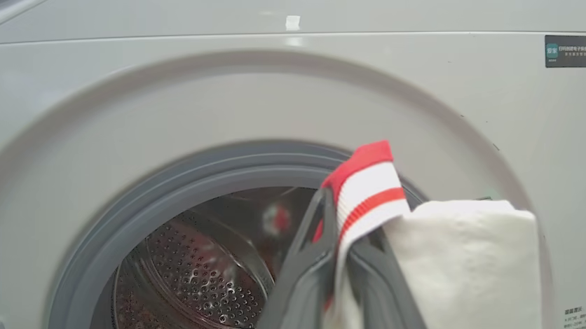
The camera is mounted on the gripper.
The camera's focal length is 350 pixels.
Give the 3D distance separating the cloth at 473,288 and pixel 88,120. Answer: approx. 22.4 centimeters
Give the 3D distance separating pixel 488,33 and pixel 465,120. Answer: approx. 6.2 centimeters
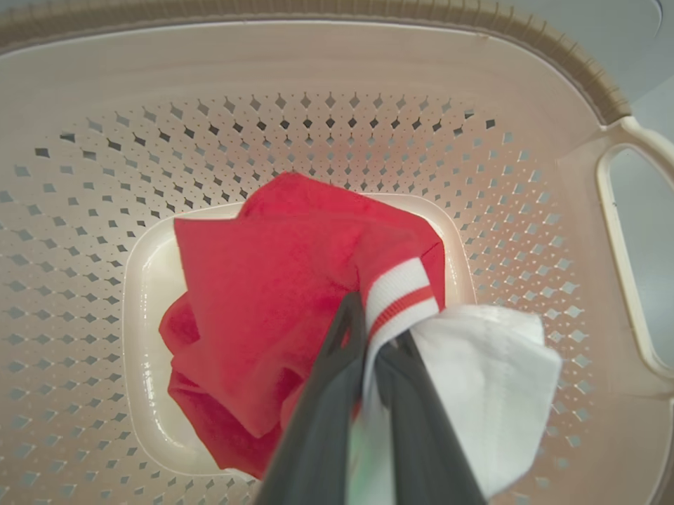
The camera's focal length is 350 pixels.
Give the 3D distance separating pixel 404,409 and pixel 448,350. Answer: approx. 2.2 centimeters
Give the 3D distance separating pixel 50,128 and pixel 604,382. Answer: approx. 25.4 centimeters
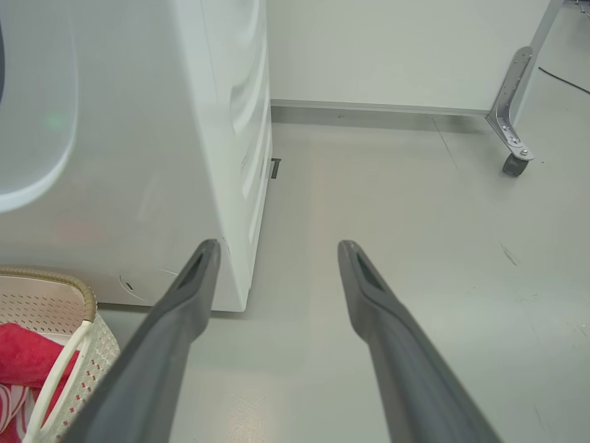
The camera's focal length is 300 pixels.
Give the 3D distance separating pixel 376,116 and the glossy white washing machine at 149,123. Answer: approx. 80.2 centimeters
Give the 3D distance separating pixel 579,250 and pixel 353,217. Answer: approx. 40.7 centimeters
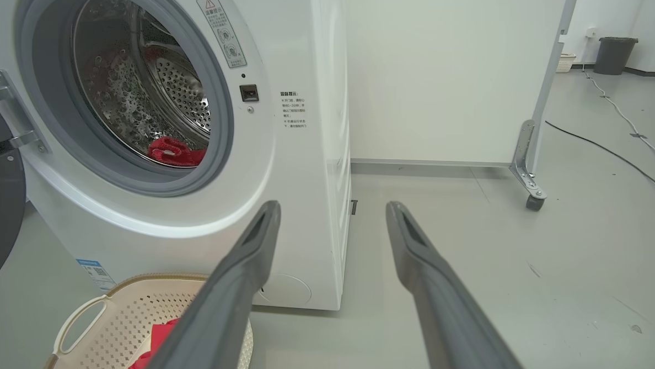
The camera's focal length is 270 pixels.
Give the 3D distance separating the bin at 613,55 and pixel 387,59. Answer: approx. 253.2 centimeters
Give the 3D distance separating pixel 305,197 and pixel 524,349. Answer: approx. 49.1 centimeters
